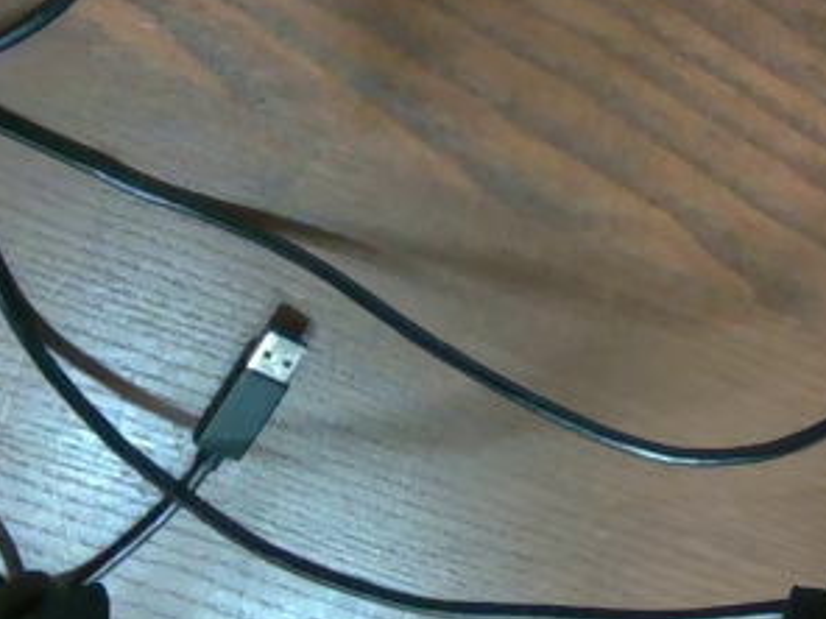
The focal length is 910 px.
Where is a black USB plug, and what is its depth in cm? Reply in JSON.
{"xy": [255, 388], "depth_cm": 24.3}
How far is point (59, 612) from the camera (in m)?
0.096
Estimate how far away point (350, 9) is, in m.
0.234
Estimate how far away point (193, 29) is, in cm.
23.1
